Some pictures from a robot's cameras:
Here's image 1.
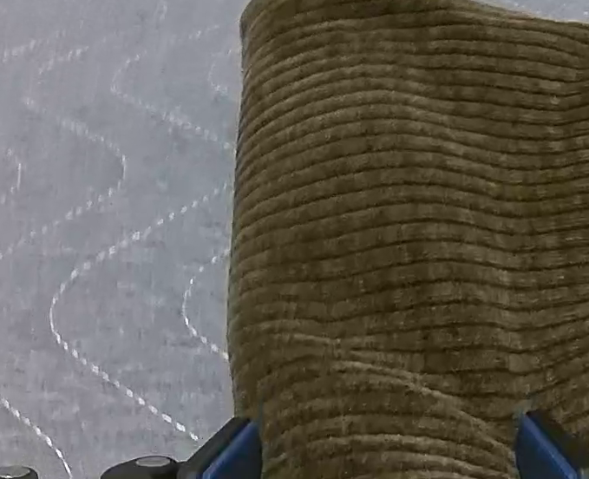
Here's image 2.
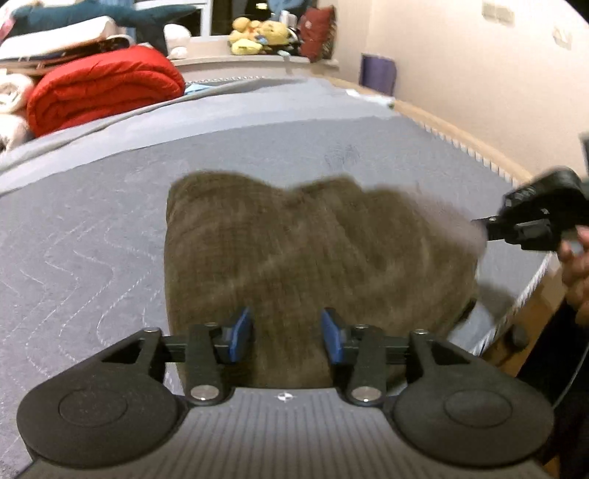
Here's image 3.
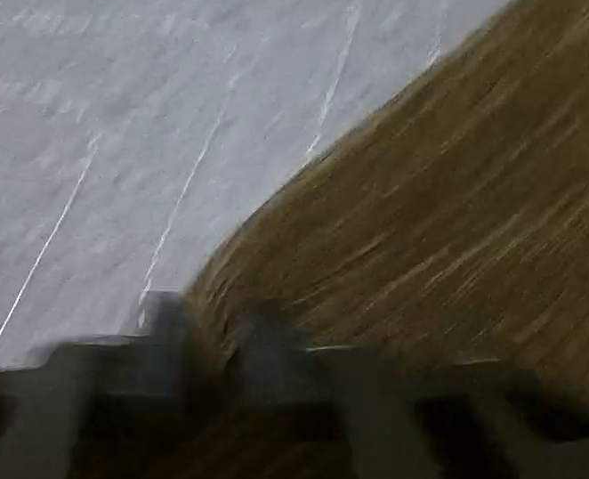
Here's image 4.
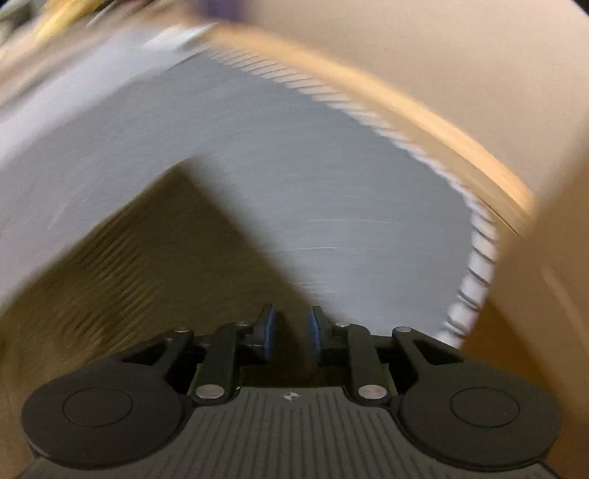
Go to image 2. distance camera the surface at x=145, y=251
27.8 cm

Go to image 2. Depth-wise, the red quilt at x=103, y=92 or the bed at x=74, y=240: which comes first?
The bed

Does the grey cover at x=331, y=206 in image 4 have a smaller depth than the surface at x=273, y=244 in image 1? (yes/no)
No

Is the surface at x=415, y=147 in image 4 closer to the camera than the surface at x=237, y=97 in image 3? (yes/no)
No

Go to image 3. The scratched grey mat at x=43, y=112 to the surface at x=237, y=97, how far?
6.0 cm

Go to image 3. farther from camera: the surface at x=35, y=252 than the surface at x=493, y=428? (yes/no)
Yes

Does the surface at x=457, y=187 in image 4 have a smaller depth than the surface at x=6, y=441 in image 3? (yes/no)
No

